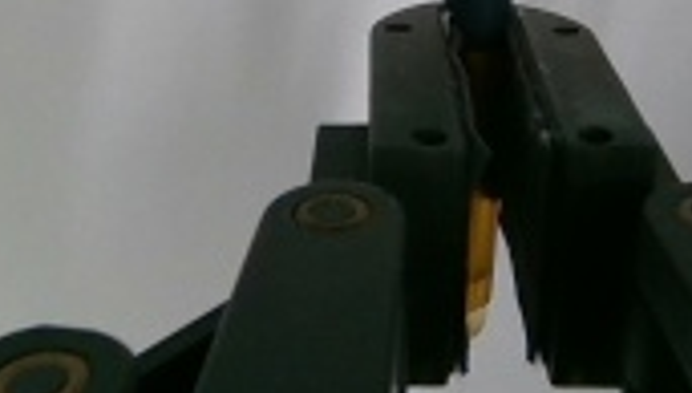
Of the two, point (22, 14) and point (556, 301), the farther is point (22, 14).
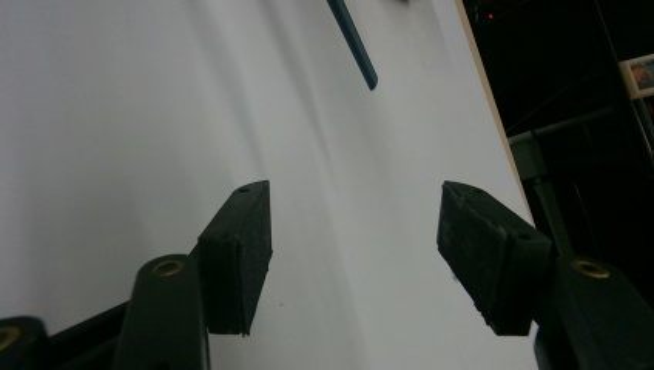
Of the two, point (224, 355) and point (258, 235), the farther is point (224, 355).
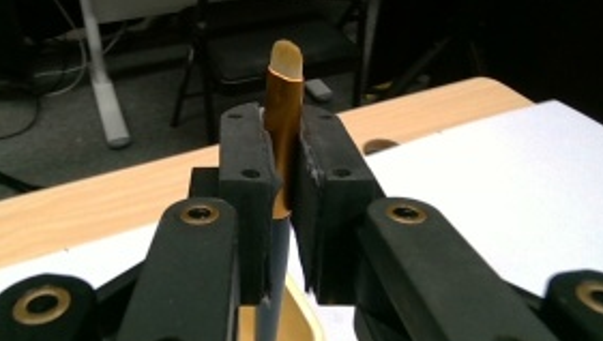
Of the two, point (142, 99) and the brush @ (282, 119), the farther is point (142, 99).
